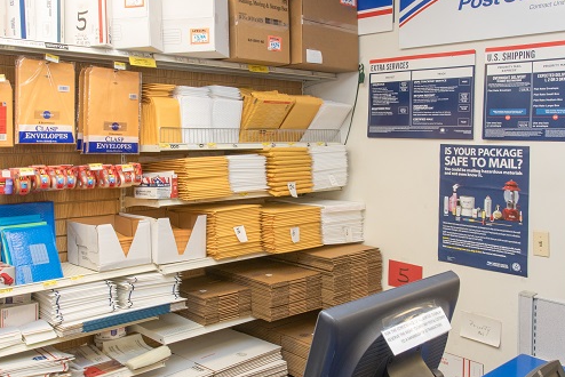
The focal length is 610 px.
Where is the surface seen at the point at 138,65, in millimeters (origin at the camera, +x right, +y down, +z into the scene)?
(-629, -530, 2712)

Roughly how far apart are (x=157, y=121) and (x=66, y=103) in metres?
0.41

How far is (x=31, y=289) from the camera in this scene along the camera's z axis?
2301mm

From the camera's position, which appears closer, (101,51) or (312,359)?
(312,359)

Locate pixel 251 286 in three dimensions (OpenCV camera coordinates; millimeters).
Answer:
(-162, 506, 3080)

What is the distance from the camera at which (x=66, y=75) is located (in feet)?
8.26

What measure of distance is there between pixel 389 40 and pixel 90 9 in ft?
5.43

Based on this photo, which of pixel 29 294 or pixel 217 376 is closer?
pixel 29 294

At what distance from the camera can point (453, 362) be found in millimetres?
3161

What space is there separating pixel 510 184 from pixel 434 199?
1.40 feet

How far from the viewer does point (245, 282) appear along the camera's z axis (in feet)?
10.2

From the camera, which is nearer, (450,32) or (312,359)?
(312,359)

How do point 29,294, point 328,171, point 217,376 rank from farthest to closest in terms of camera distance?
1. point 328,171
2. point 217,376
3. point 29,294

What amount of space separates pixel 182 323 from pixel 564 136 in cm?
196

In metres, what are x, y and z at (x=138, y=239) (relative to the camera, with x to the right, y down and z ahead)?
(-0.63, 0.23, 2.64)

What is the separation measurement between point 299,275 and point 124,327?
920mm

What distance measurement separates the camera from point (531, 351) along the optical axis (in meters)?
2.26

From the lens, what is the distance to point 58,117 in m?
2.50

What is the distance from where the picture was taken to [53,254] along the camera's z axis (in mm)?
2436

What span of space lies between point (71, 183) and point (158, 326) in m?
0.83

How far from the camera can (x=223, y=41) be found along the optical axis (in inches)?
114

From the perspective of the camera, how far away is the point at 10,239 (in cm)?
237

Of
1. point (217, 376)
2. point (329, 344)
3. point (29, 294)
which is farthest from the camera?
point (217, 376)
